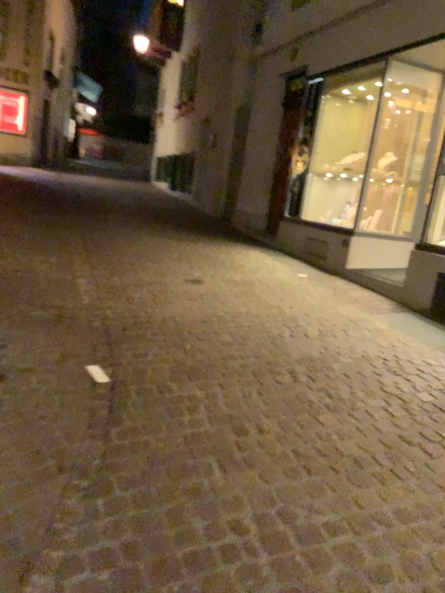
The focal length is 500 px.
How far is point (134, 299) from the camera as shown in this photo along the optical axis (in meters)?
3.88

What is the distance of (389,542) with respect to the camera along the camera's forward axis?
1.66 metres

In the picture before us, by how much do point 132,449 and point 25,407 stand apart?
21.4 inches

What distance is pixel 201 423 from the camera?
2289 millimetres

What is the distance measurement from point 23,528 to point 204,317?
217 centimetres

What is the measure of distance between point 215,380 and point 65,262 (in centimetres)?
248

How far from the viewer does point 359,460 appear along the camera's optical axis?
6.88 ft

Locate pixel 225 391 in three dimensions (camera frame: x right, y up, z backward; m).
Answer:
(0.02, -0.53, -2.60)

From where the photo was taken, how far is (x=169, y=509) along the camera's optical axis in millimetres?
1749

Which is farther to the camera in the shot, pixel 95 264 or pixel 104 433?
pixel 95 264

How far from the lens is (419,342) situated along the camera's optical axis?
362cm

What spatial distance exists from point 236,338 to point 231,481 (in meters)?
1.46

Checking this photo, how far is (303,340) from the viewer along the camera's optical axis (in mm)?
3393

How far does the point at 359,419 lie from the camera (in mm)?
2428

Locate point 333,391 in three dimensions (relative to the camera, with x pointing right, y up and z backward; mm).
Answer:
(606, -549, -2691)

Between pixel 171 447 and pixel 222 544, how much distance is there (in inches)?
21.9

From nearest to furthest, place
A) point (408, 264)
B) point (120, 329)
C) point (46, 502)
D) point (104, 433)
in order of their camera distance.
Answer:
1. point (46, 502)
2. point (104, 433)
3. point (120, 329)
4. point (408, 264)

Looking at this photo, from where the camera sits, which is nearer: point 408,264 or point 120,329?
point 120,329

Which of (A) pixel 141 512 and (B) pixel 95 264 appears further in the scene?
(B) pixel 95 264

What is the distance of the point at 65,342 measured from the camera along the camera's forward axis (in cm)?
292

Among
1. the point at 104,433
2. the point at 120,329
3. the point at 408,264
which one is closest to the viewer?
the point at 104,433

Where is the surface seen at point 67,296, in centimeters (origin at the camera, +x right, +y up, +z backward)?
(-115, -5, -369)

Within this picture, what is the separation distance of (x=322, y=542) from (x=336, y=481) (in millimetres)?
340
